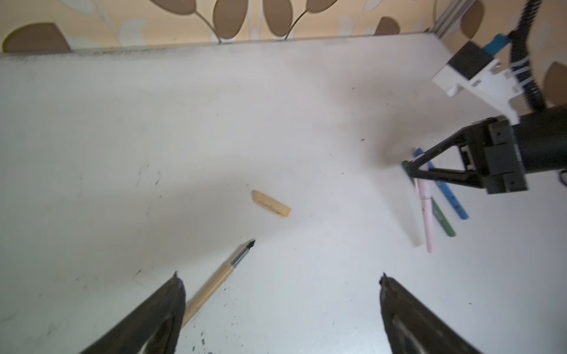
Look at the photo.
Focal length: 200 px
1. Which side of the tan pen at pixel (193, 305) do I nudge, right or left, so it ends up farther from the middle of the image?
Right.
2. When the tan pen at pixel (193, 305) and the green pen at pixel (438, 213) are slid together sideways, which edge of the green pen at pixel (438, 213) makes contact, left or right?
Left.
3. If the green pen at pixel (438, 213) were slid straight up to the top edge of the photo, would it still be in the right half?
Yes.
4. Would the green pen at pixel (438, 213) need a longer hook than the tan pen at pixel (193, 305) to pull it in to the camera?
Yes.
